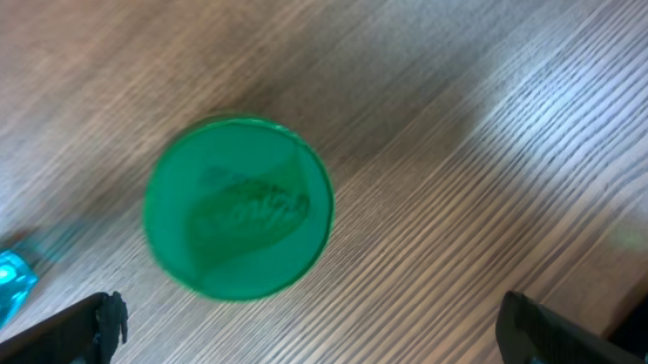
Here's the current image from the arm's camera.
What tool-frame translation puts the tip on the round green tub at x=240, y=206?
2.3 centimetres to the left, 0.5 centimetres up, 4.5 centimetres forward

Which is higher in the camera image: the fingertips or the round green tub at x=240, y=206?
the round green tub at x=240, y=206

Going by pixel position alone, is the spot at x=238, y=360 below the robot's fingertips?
yes

